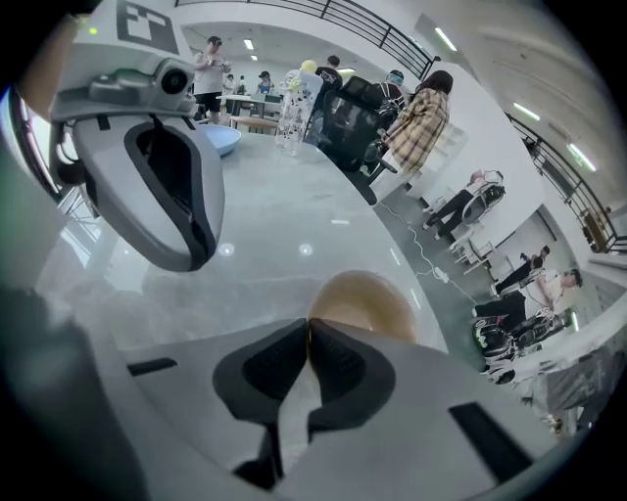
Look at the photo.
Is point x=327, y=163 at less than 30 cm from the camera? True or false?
False

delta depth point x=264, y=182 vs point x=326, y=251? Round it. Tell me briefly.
The camera's distance to point x=264, y=182 is greater than its distance to point x=326, y=251 by 5 cm.

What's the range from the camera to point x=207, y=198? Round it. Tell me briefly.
The distance from the camera to point x=207, y=198 is 7 cm.

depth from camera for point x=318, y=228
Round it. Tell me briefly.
From the lens, point x=318, y=228 is about 23 cm away.

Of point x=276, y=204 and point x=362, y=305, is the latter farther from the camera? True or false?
False

